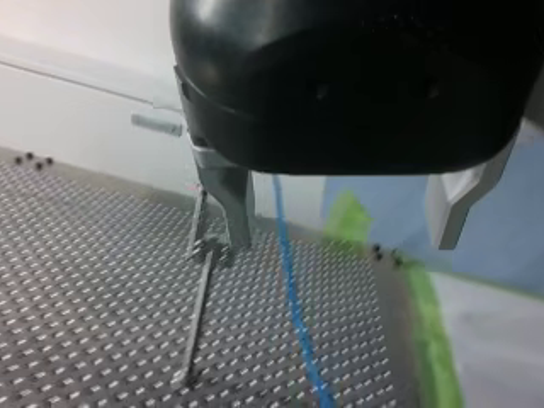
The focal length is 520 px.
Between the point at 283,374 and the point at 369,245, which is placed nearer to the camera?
the point at 283,374

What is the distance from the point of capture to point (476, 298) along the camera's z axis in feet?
2.268

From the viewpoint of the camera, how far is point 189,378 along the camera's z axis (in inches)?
15.96

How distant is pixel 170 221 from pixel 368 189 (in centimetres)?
49.6

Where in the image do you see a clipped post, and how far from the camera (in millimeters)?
(199,306), 386 millimeters

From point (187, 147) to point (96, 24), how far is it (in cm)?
47.1

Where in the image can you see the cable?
(293,298)

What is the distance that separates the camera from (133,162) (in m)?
1.253

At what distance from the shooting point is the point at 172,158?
1.239 meters

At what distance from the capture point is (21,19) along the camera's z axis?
4.713ft

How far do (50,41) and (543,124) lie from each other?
1.289 m

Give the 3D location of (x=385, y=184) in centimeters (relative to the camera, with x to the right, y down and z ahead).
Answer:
(23.4, -4.1, 105.9)

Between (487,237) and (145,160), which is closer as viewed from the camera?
(487,237)

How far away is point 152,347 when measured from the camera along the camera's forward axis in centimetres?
43.6

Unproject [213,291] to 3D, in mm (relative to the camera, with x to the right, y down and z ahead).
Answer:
(-61, 92, 543)

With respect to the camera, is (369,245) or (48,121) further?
(48,121)

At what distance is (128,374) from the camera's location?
1.302ft

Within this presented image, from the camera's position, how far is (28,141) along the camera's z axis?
4.177ft

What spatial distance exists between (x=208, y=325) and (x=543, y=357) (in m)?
0.394
